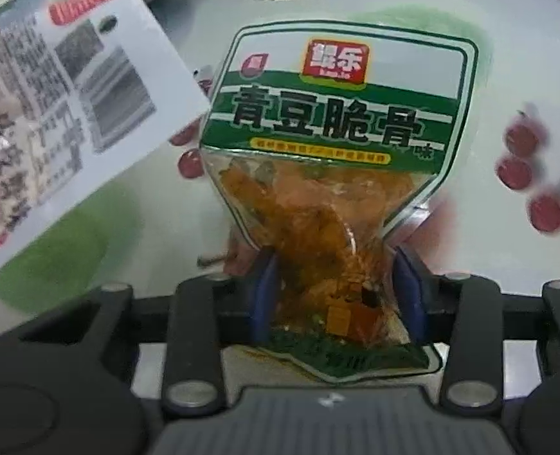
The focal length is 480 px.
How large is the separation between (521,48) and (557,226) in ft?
0.390

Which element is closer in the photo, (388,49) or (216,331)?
(216,331)

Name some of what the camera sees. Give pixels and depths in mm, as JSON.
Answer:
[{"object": "green-pea cartilage packet", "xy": [339, 156], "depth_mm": 137}]

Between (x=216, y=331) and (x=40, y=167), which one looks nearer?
(x=216, y=331)

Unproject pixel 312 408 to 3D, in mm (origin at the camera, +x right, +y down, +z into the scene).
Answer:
(4, 24, 59)

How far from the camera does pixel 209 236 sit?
0.220 m

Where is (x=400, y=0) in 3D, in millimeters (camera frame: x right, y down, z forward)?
(77, -146, 277)

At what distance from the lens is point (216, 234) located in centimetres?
22.0

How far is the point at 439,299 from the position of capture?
0.312ft

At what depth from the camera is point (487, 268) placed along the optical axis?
189 millimetres

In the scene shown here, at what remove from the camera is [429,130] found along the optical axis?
0.133 meters

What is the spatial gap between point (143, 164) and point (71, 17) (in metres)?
0.108

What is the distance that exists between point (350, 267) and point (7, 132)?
0.393 ft

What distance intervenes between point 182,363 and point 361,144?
3.51 inches

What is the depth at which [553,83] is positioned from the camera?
0.226 metres

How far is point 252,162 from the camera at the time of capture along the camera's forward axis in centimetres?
14.2

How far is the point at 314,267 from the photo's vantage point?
5.13 inches
